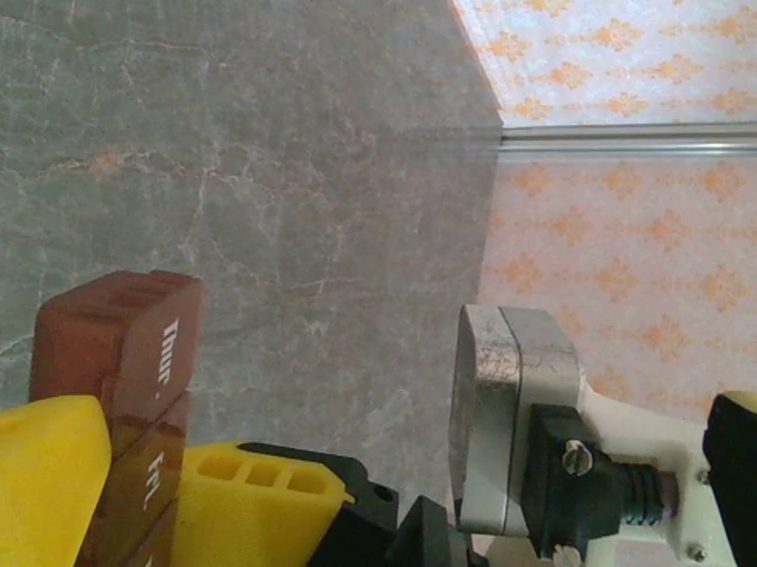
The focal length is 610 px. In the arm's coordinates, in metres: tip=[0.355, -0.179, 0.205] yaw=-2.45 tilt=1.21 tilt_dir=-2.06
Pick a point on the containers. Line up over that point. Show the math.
Containers: at (127, 346)
Spot straight below the gripper: (134, 377)
Error right in the picture ≈ -0.002 m
Error up in the picture ≈ 0.007 m
Picture right, in the arm's axes = (cos(yaw), sin(yaw)) = (cos(-2.45), sin(-2.45)) = (-0.770, -0.638)
Picture up, in the arm's axes = (-sin(yaw), cos(yaw)) = (0.638, -0.770)
Move = error right · picture right + error up · picture up = -0.002 · (-0.770, -0.638) + 0.007 · (0.638, -0.770) = (0.006, -0.004) m
Goal = tip + move = (0.355, -0.179) + (0.006, -0.004) = (0.361, -0.183) m
Distance to move = √(0.006² + (-0.004)²) = 0.007 m
Lined up already (within 0.02 m)? 0.007 < 0.02, so yes
